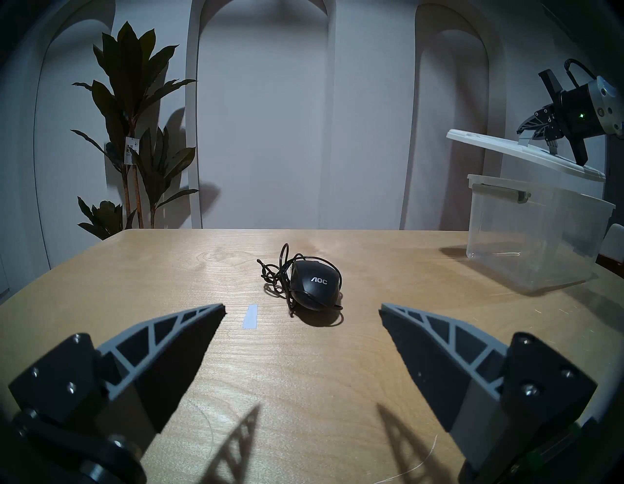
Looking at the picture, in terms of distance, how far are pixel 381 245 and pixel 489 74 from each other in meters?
2.06

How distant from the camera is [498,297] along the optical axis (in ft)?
0.98

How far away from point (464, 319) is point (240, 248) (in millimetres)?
376

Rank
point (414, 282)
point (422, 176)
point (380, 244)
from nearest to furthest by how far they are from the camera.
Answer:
point (414, 282) → point (380, 244) → point (422, 176)

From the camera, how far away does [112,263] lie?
35.7 cm

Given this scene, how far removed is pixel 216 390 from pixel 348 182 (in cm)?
135.9

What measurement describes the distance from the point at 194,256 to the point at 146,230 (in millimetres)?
231

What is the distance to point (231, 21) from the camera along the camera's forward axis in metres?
1.20

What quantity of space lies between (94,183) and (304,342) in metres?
1.84

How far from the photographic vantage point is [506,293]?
306mm

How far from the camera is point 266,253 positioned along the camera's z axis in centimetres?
43.2

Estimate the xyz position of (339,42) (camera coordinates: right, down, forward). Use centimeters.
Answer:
(17.5, -109.0, 116.8)

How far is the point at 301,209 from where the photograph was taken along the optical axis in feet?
5.19

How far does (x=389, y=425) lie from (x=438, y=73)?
2047mm

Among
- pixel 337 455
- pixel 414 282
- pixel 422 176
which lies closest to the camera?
pixel 337 455

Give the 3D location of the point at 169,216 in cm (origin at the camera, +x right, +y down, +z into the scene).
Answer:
(-80.3, -13.8, 131.9)

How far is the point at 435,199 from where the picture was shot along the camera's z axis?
172.3 centimetres

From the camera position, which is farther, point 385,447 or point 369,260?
point 369,260

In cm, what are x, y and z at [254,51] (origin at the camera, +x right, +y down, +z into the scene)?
(-31.8, -113.1, 127.8)

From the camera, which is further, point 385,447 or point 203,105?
point 203,105

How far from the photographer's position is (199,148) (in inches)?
55.20

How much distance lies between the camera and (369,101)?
1281mm
